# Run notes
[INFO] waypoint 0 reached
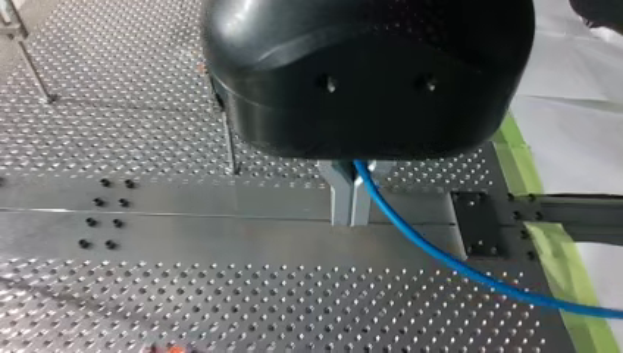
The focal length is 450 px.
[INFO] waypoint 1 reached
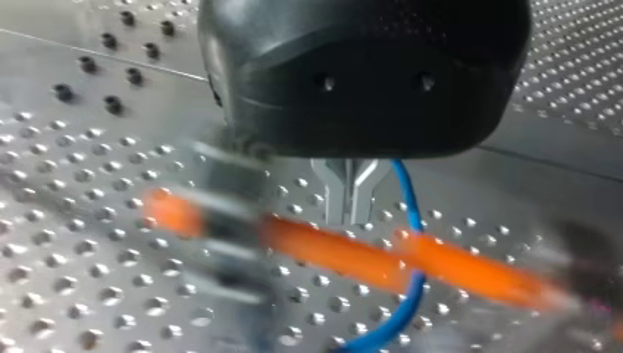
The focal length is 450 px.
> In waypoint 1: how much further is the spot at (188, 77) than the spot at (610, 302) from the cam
around 0.060 metres
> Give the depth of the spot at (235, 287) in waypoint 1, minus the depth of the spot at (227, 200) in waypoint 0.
-0.361 metres
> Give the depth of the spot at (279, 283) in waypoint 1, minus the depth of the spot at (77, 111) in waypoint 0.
-0.436 metres
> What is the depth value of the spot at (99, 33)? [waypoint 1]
around 0.314 metres
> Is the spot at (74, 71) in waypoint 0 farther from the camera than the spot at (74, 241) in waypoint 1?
yes
